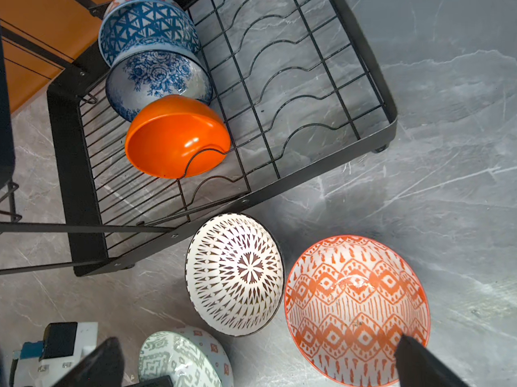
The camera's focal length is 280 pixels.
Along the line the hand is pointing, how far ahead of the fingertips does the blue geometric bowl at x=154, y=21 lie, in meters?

That'd be 0.284 meters.

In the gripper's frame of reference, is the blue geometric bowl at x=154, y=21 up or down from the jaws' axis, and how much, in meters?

Go 0.110 meters up.

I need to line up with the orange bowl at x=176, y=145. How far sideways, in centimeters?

It's 9.5 centimeters left.

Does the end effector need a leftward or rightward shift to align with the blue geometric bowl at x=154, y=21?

Looks like left.

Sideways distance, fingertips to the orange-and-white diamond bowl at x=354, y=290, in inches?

Something like 3.9 inches right.

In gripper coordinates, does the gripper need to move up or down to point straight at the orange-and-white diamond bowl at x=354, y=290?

Shift down.

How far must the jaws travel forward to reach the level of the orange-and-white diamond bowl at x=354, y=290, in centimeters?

Approximately 14.4 centimeters.

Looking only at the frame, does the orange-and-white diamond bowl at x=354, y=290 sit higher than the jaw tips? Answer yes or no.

Yes.

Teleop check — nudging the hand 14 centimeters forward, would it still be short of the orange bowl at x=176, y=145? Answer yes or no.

Yes.

